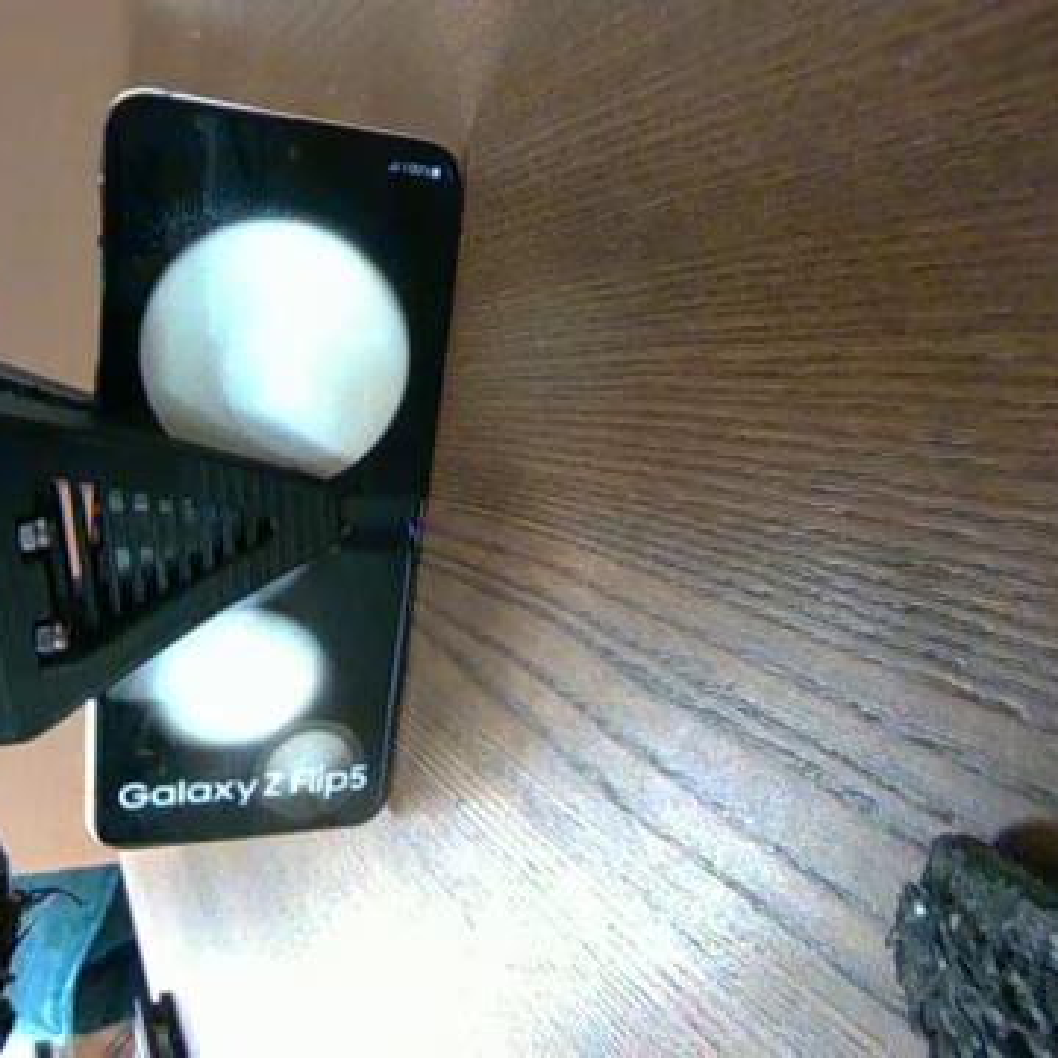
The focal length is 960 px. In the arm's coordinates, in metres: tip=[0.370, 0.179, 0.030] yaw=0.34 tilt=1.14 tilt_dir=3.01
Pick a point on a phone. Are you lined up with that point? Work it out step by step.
Phone: at (277, 324)
Where the gripper would land if it went straight down: (811, 814)
Offset right in the picture ≈ -0.109 m
Offset up in the picture ≈ 0.077 m
Picture right, in the arm's axes = (cos(yaw), sin(yaw)) = (cos(0.34), sin(0.34)) = (0.943, 0.333)
Picture up, in the arm's axes = (-sin(yaw), cos(yaw)) = (-0.333, 0.943)
Move = offset right * picture right + offset up * picture up = -0.109 * (0.943, 0.333) + 0.077 * (-0.333, 0.943) = (-0.128, 0.036) m
Target = tip + move = (0.370, 0.179) + (-0.128, 0.036) = (0.242, 0.215) m
Distance to move = sqrt((-0.128)^2 + 0.036^2) = 0.133 m
Lined up (within 0.02 m)? 0.133 >= 0.02, so no
